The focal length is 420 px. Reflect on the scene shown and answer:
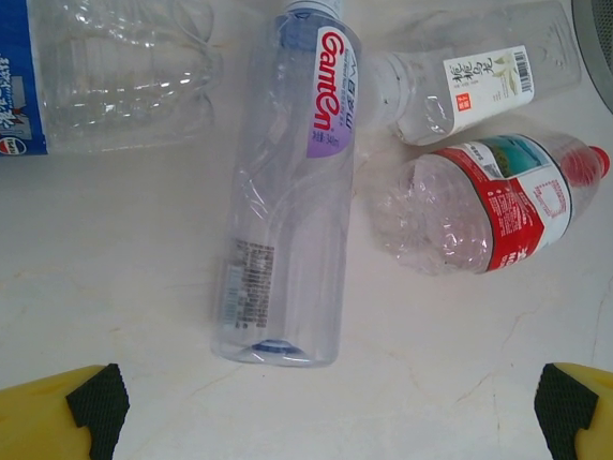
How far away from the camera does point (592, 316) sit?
1.152 feet

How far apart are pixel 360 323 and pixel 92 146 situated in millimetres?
160

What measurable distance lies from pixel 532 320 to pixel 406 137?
0.572 feet

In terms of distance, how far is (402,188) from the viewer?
24.3 cm

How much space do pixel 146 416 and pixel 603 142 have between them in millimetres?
452

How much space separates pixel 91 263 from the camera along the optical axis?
0.18m

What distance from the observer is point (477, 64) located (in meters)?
0.24

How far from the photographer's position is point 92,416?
8.4 cm

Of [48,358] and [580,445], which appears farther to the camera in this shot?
[48,358]

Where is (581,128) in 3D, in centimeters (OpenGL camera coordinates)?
(25.8, 9.6, -38.3)

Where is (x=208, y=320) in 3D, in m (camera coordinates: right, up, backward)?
(-0.046, -0.042, -0.199)

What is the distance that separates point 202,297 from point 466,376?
0.18 metres

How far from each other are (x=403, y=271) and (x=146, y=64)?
7.04 inches

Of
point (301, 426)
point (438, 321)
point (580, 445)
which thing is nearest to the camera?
point (580, 445)

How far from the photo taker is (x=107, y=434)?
3.54 inches

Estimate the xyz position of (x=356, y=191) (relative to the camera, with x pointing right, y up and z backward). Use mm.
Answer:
(30, 23, -250)

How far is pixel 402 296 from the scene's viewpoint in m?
0.26

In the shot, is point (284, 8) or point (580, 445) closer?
point (580, 445)

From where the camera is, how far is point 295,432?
21.2 centimetres

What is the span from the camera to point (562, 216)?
26.2 centimetres

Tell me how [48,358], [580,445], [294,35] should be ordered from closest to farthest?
[580,445] → [48,358] → [294,35]

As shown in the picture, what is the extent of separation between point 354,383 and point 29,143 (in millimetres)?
187

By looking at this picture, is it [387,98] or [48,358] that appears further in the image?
[387,98]
